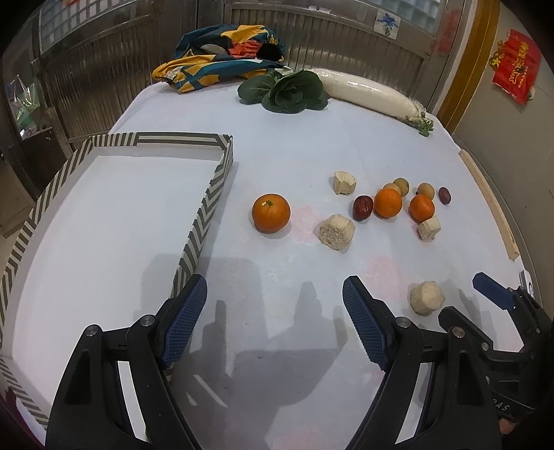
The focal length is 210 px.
- The orange seen at 270,210 width?
- In reality, the orange seen at 270,210 is 31 mm wide.
- Can you tell how far the long white radish is from the camera?
- The estimated depth of the long white radish from the camera is 363 mm.
- camera to the orange seen at 270,210 distance pls
- The camera sees the orange seen at 270,210 at a depth of 167 mm.
